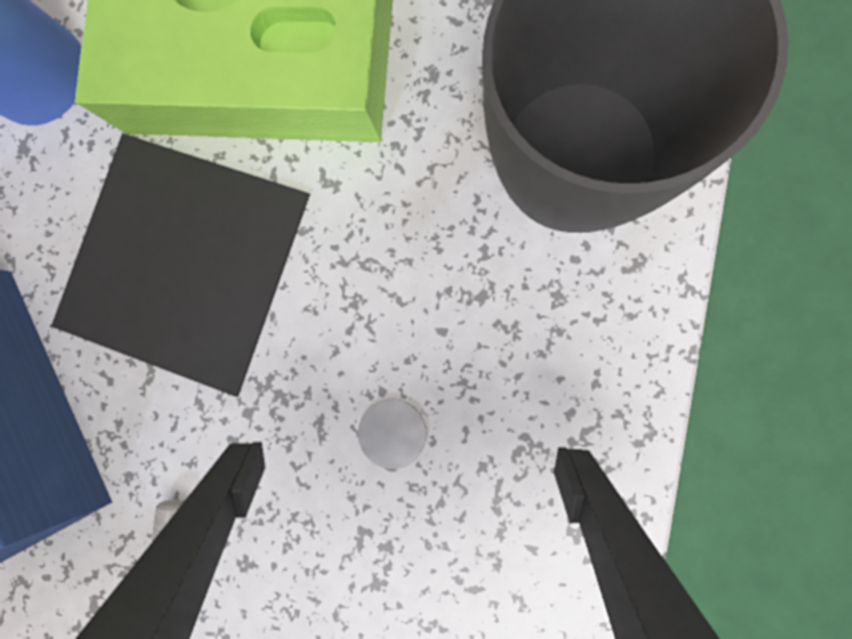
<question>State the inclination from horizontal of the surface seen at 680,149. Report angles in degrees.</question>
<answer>82 deg</answer>
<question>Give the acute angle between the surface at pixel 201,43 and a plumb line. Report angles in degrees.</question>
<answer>90 deg</answer>
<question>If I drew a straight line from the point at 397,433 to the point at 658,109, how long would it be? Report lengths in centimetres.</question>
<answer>14.7 cm</answer>
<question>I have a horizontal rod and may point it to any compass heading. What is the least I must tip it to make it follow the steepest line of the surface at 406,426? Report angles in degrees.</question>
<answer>0 deg</answer>
